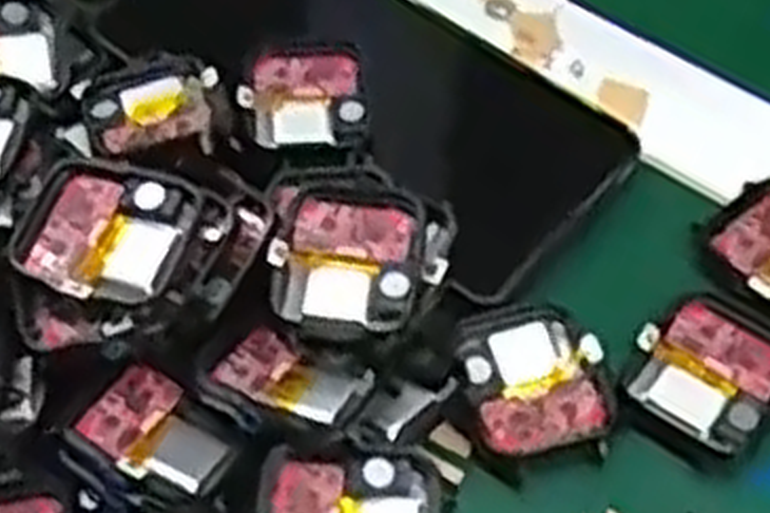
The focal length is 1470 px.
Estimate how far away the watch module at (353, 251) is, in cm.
38.0
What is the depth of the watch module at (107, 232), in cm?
36.4
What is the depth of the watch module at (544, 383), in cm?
38.2
